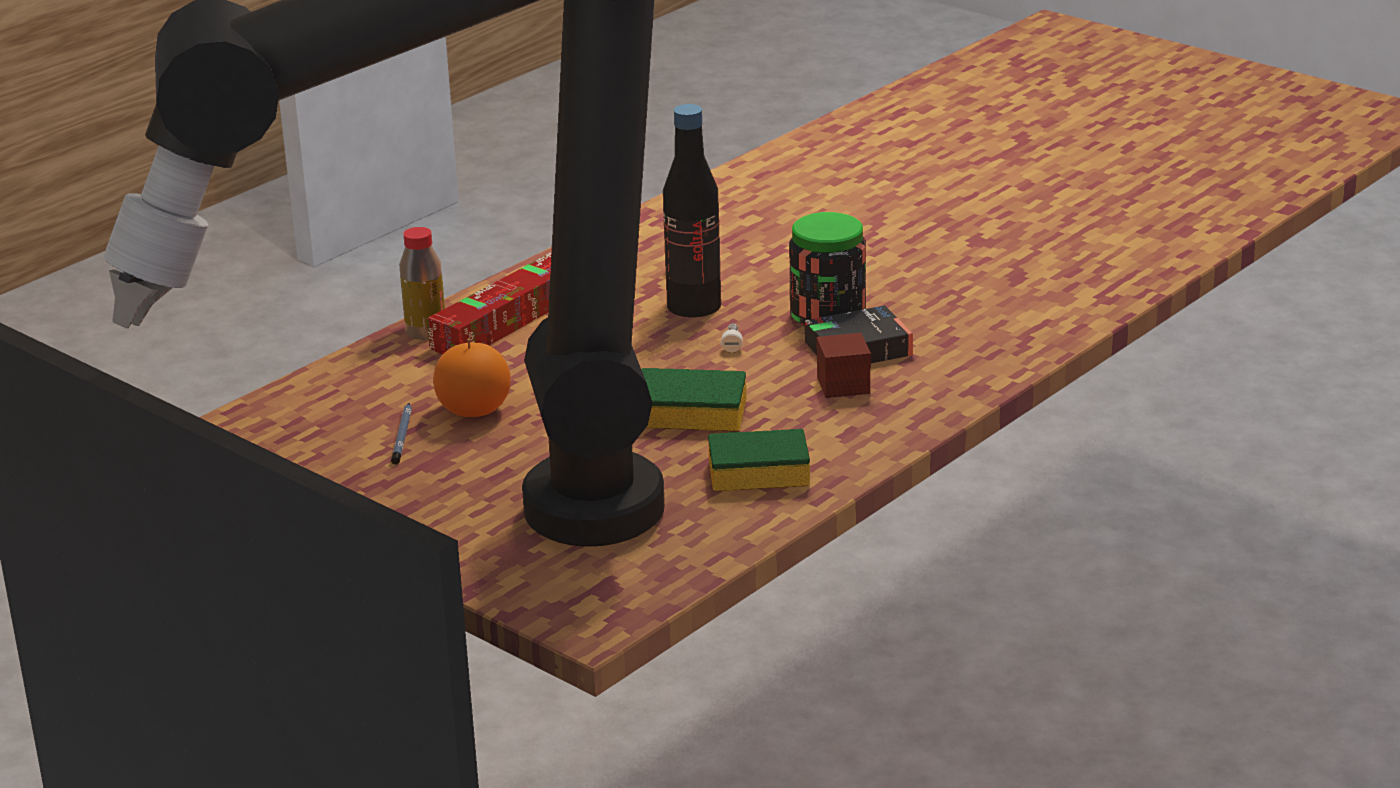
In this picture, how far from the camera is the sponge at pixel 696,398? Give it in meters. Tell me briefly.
2.5 m or so.

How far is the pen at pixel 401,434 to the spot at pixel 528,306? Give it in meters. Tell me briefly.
Just about 0.3 m.

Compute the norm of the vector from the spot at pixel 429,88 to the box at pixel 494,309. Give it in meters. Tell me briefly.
That's roughly 2.4 m.

